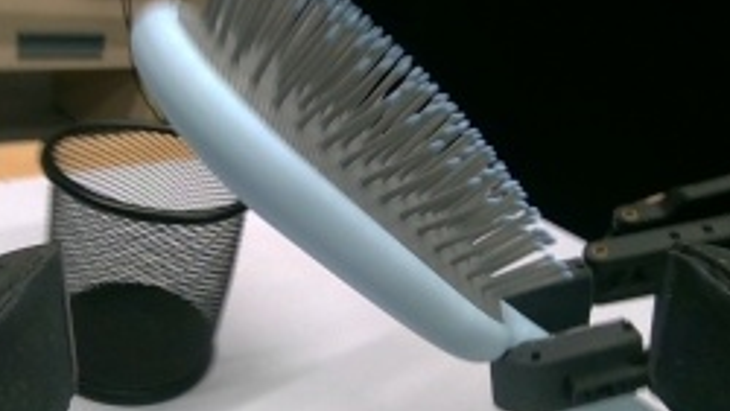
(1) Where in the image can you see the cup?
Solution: [138, 275]
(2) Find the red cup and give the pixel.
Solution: This photo doesn't show any red cup.
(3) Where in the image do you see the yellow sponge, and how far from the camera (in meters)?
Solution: This image doesn't seem to have a yellow sponge in it.
